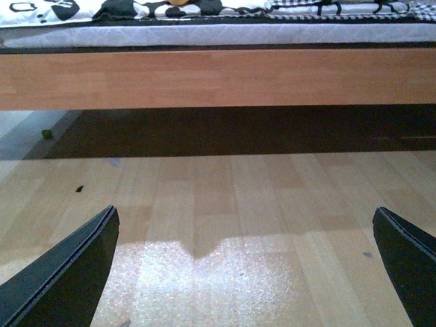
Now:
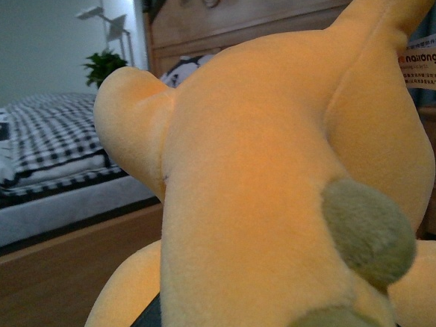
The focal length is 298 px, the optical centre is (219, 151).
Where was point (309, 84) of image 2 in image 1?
out of view
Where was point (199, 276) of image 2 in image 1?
moved
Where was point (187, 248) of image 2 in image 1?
moved
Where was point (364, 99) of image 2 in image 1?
out of view
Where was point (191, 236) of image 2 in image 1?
moved
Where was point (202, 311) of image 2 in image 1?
moved
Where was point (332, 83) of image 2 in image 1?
out of view
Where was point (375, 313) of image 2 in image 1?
on the gripper
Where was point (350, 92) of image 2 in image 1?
out of view
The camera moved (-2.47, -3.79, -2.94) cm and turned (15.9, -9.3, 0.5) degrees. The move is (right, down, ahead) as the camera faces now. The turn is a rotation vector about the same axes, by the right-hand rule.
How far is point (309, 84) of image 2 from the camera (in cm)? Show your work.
In image 1: out of view, so can't triangulate
Estimated depth ≈ 10.0 cm
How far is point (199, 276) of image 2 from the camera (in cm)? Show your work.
In image 1: it moved, so can't triangulate
Estimated depth ≈ 6.1 cm
